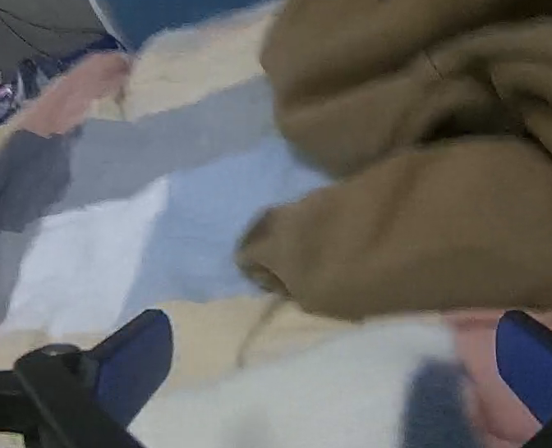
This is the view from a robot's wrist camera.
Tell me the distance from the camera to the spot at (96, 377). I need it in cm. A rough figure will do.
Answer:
About 10 cm.
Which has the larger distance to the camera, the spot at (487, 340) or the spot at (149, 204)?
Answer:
The spot at (149, 204).
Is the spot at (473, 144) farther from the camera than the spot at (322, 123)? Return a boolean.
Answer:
False
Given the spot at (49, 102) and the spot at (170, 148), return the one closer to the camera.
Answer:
The spot at (170, 148).
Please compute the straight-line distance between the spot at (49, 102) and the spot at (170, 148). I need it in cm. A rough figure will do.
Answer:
About 32 cm.
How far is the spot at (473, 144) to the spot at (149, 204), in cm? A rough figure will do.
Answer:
About 30 cm.
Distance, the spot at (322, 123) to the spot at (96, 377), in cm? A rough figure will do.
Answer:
About 31 cm.
